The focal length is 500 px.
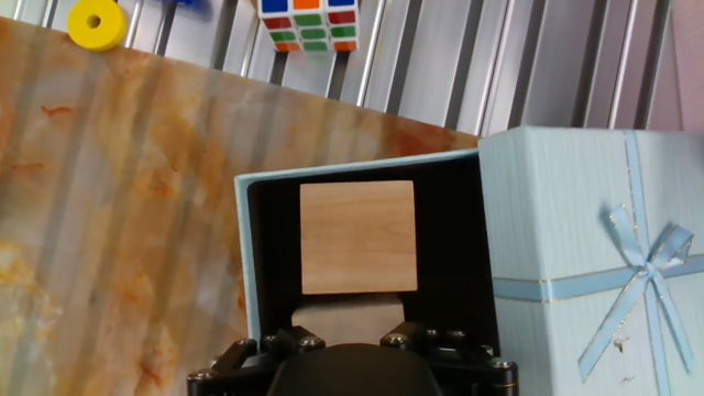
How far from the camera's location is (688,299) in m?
0.264

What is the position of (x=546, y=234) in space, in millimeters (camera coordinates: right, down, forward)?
(85, 13, 224)

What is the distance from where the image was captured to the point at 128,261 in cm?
32.2

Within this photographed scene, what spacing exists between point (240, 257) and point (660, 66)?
0.987 feet

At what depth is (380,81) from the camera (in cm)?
32.7

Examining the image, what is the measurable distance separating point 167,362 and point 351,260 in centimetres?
15.0

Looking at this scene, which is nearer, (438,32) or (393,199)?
(393,199)

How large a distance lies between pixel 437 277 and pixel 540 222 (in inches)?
2.58

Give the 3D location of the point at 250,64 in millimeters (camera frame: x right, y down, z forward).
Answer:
(-70, -93, 329)

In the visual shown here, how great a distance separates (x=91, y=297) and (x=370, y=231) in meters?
0.193

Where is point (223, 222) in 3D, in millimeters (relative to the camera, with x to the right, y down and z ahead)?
(-86, 11, 322)

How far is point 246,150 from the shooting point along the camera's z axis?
0.324 m

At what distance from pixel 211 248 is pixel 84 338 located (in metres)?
0.099

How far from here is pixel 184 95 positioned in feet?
1.071

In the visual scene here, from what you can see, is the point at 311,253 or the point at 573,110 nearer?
the point at 311,253

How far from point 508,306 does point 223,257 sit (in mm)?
180

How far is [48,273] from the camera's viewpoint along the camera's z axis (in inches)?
12.68

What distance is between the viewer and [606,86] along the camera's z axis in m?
0.325

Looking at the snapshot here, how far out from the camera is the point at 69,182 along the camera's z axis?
1.065ft

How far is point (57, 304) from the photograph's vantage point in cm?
32.1
